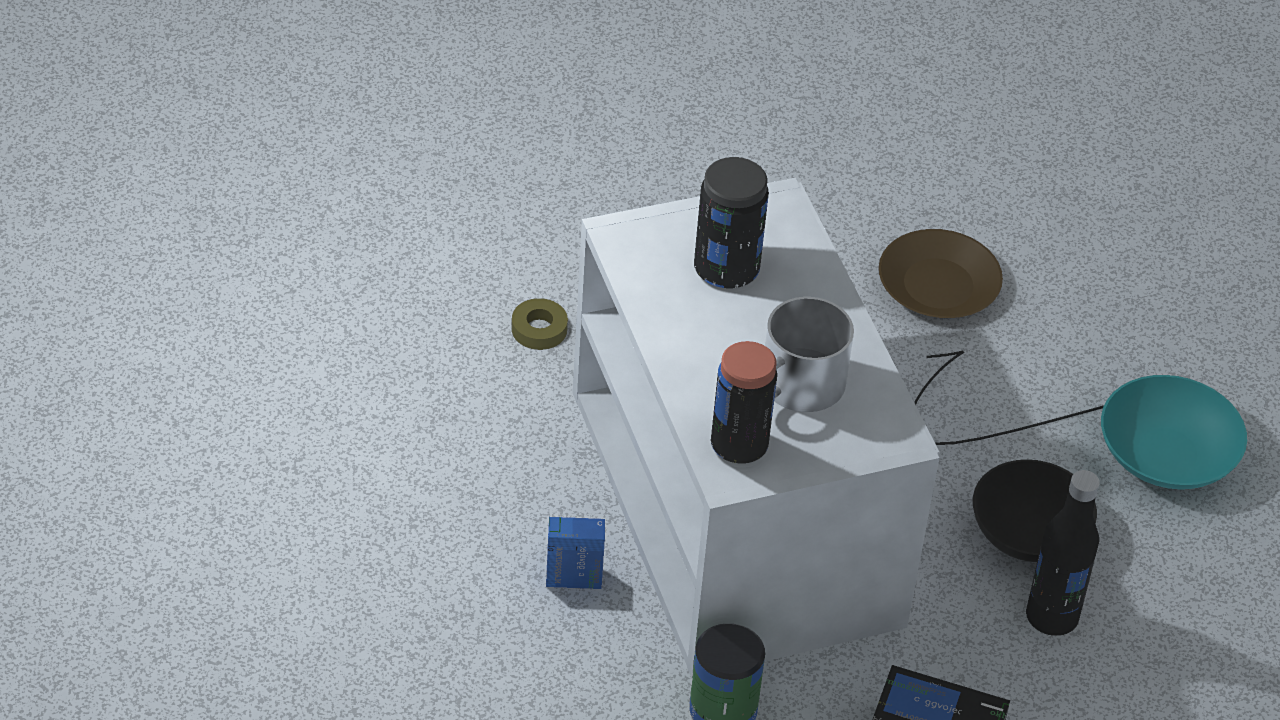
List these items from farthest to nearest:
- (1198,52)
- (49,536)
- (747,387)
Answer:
1. (1198,52)
2. (49,536)
3. (747,387)

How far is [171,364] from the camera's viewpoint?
11.845 feet

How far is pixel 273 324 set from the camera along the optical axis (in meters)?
3.662

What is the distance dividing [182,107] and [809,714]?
1202 mm

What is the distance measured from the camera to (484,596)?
3.400 meters

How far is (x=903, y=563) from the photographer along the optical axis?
330.8cm

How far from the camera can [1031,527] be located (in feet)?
11.497

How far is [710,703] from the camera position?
3.248m

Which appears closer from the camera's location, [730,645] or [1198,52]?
[730,645]

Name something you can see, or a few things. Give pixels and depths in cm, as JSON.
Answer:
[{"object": "jar", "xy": [731, 222], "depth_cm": 325.8}, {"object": "plate", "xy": [940, 273], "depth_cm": 377.4}]

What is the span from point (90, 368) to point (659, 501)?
2.420 ft

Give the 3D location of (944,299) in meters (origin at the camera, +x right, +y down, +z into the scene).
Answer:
(0.373, -0.074, 3.744)

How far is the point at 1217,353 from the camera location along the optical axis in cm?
371.2

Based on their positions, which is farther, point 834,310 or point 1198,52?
point 1198,52

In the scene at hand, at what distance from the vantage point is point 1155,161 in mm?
3937

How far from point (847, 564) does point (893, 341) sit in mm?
493

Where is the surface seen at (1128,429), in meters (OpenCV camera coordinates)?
(0.576, 0.082, 3.609)

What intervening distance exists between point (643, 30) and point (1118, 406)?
870 millimetres
